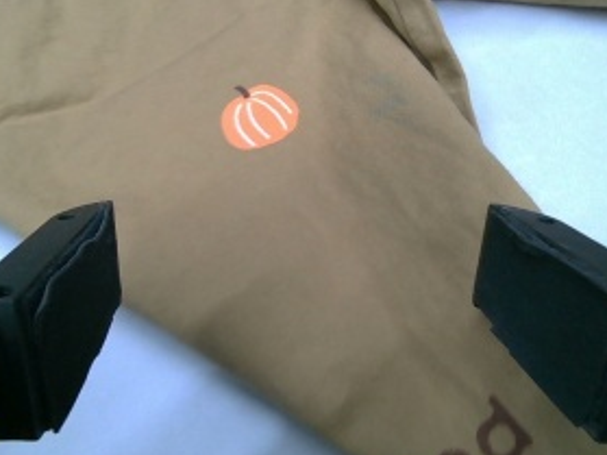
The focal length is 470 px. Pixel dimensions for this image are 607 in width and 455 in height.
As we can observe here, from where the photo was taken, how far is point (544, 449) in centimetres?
10.3

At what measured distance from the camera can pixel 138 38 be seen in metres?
0.187

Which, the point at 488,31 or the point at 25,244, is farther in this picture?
the point at 488,31

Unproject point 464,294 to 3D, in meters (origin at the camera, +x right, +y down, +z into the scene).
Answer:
(0.044, 0.018, 0.134)

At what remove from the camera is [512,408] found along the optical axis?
107mm

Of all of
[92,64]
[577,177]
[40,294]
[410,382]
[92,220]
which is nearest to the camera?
[40,294]

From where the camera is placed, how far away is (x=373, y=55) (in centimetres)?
18.0

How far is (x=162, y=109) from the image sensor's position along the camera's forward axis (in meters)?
0.171

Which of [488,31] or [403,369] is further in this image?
[488,31]

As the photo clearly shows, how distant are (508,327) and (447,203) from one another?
0.061 m

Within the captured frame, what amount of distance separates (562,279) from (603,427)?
0.022 meters

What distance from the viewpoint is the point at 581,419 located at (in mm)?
76

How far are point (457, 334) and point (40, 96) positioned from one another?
17.0 cm

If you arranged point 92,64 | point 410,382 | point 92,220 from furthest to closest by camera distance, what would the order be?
point 92,64
point 410,382
point 92,220

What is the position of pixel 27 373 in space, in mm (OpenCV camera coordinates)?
(-40, 21, 65)

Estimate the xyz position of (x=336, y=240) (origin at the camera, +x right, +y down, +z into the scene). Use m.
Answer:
(0.010, 0.004, 0.148)

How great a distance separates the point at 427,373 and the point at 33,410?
3.83 inches

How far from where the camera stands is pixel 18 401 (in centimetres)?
6.6

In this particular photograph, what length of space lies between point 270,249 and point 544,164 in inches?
3.65

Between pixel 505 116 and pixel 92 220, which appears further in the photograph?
pixel 505 116

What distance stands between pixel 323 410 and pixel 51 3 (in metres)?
0.201

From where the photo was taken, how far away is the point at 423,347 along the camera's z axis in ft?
0.437

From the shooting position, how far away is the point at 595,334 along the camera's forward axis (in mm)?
74
